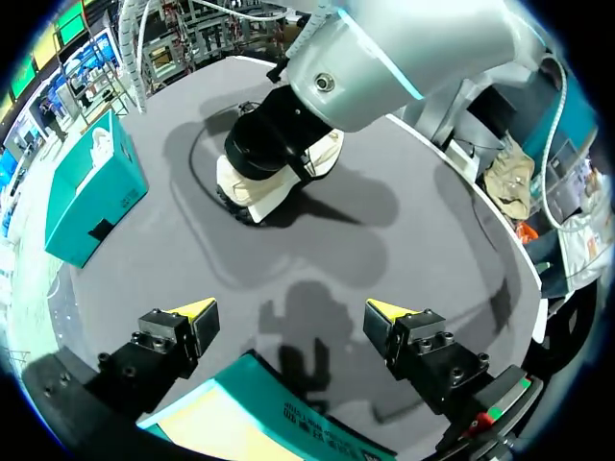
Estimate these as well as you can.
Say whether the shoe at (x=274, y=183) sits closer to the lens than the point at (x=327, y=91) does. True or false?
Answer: False
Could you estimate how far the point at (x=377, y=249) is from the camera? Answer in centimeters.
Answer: Approx. 32.4 cm
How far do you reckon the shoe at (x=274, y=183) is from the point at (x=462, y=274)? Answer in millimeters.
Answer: Approx. 396 mm
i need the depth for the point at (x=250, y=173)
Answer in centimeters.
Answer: Approx. 19.6 cm
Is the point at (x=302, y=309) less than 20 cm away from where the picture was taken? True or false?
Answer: False
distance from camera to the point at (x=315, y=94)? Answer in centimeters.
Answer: Approx. 14.1 cm
